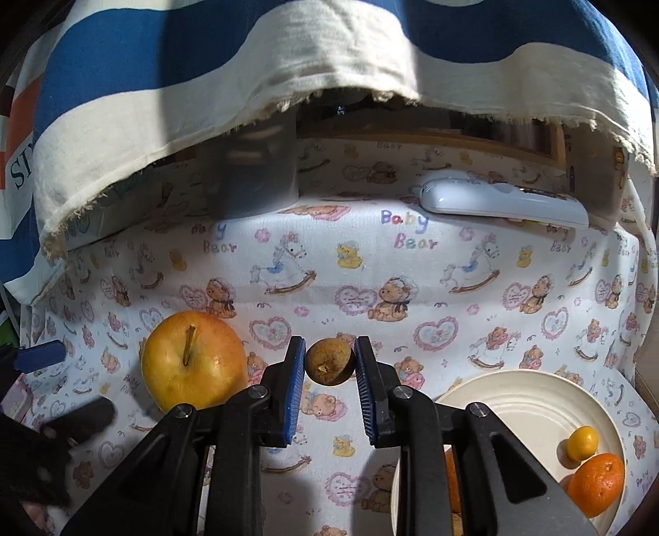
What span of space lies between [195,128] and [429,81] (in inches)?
6.28

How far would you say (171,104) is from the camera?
94 mm

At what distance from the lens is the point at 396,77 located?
0.274 ft

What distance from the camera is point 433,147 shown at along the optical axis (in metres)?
0.238

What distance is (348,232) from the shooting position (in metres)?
0.152

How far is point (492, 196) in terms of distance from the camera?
12.8 cm

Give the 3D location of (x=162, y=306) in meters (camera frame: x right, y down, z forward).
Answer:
(-0.157, 0.026, 0.199)

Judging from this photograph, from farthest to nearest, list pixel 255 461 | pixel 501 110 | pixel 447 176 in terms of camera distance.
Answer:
1. pixel 447 176
2. pixel 501 110
3. pixel 255 461

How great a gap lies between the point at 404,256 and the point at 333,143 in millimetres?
163

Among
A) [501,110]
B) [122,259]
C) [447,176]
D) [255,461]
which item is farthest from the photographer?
[447,176]

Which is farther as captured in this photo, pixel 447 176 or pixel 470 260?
pixel 447 176

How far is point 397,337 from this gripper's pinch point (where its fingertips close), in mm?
76

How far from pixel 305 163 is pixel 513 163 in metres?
0.249

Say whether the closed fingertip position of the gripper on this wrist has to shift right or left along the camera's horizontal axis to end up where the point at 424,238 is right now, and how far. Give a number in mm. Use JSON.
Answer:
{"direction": "right", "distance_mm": 58}

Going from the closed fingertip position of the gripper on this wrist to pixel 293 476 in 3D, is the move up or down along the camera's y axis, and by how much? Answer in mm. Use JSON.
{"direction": "down", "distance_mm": 96}

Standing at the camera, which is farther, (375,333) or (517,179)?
(517,179)

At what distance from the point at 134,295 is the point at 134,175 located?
0.435 feet

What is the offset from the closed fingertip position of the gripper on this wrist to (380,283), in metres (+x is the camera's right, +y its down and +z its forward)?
(0.033, -0.033, 0.037)

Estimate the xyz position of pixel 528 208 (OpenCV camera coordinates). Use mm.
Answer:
(129, -45, 122)

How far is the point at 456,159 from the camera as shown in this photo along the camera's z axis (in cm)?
23.3

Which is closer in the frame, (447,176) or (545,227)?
(545,227)

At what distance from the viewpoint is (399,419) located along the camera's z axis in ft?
0.220

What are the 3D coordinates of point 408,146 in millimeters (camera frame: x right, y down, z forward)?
(86, -143, 240)

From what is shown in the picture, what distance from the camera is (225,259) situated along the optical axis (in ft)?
0.552

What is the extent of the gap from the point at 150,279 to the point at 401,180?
0.813 feet

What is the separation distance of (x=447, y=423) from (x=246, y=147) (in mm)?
182

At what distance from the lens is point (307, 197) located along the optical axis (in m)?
0.208
